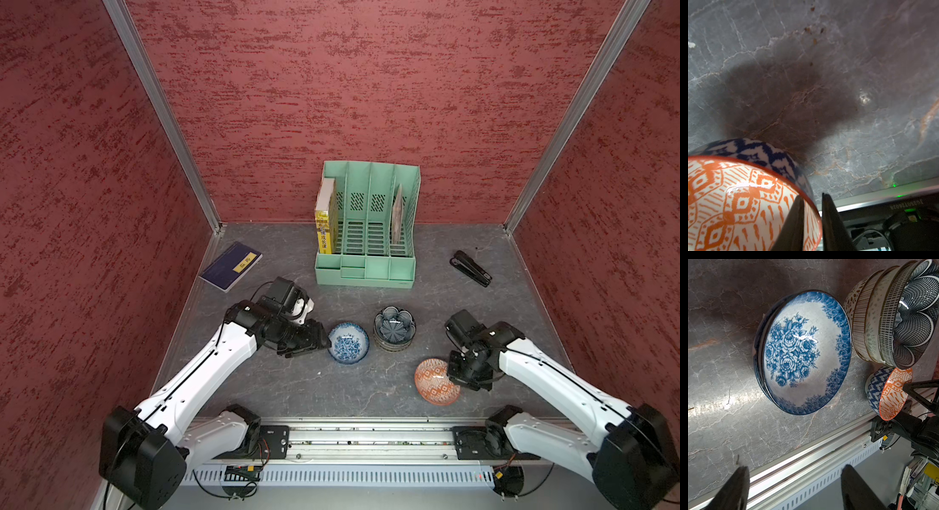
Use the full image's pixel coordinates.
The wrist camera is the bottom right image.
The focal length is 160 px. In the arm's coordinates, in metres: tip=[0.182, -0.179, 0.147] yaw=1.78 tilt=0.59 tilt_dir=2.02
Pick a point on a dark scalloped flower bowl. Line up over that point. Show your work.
Dark scalloped flower bowl: pixel (915, 314)
Spot straight below the gripper: (735, 393)
Error right in the image ≈ 0.239 m
Error up in the image ≈ 0.089 m
Image right, in the arm's axes = (cos(yaw), sin(yaw)) = (cos(1.78), sin(1.78)) = (-0.208, 0.978)
Image up, in the arm's axes = (-sin(yaw), cos(yaw)) = (-0.978, -0.208)
Move = error right · image right + error up · image up = 0.239 · (-0.208, 0.978) + 0.089 · (-0.978, -0.208) = (-0.137, 0.215) m
New position = tip + move = (0.182, -0.179) + (-0.137, 0.215) = (0.045, 0.036) m
Length of the move = √((-0.137)² + 0.215²) = 0.255 m
Lined up to begin with (within 0.02 m)? 0.255 ≥ 0.02, so no
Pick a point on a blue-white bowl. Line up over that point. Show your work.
Blue-white bowl: pixel (803, 352)
Spot straight below the gripper: (735, 393)
Error right in the image ≈ 0.085 m
Error up in the image ≈ 0.044 m
Image right, in the arm's axes = (cos(yaw), sin(yaw)) = (cos(1.78), sin(1.78)) = (-0.208, 0.978)
Image up, in the arm's axes = (-sin(yaw), cos(yaw)) = (-0.978, -0.208)
Move = error right · image right + error up · image up = 0.085 · (-0.208, 0.978) + 0.044 · (-0.978, -0.208) = (-0.061, 0.074) m
New position = tip + move = (0.182, -0.179) + (-0.061, 0.074) = (0.121, -0.105) m
Length of the move = √((-0.061)² + 0.074²) = 0.096 m
Lined up to begin with (within 0.02 m)? 0.096 ≥ 0.02, so no
